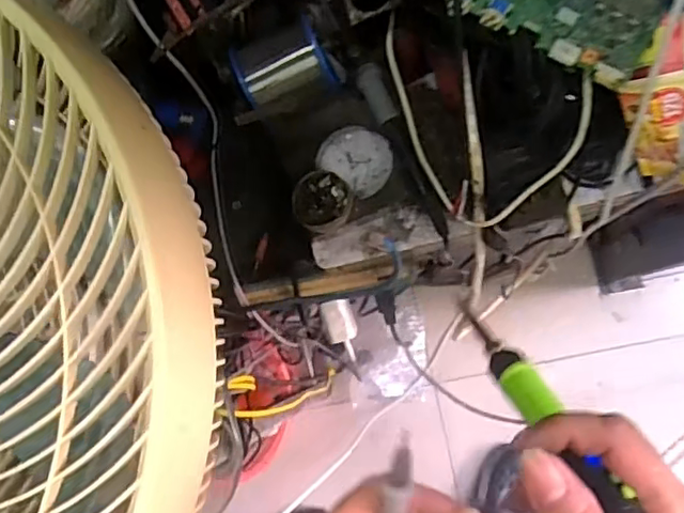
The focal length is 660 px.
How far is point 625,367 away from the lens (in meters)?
1.294

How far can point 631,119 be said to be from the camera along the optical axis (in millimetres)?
446

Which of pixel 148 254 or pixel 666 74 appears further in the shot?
pixel 666 74

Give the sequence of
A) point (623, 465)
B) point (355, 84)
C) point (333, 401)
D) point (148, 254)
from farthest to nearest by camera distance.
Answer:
point (333, 401) → point (355, 84) → point (623, 465) → point (148, 254)

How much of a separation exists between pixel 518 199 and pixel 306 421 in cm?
85.1

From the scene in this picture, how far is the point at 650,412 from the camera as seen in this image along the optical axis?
50.63 inches

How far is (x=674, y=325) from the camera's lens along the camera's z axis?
1282 millimetres

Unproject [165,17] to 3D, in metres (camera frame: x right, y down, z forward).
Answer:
(-0.146, -0.198, 0.546)

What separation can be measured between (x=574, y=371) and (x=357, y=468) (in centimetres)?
46.4

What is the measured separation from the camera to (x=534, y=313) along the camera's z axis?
4.207 feet

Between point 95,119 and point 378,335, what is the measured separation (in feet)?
3.455

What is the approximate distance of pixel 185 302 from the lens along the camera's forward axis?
10.08 inches

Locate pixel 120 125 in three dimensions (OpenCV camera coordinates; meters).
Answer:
(-0.086, -0.051, 0.257)

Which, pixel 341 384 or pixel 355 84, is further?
pixel 341 384

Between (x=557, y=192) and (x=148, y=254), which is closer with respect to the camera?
(x=148, y=254)

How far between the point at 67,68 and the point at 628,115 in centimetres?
35.6

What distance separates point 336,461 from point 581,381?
0.506m

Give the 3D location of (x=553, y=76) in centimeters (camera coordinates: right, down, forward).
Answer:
(13.8, -11.7, 43.0)

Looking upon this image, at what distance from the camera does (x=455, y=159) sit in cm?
48.7

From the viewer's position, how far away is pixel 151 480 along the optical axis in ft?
0.785

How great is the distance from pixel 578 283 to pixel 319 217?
93.0 cm

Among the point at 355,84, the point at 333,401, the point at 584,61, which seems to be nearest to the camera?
the point at 584,61

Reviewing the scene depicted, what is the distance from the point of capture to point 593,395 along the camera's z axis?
1289 mm
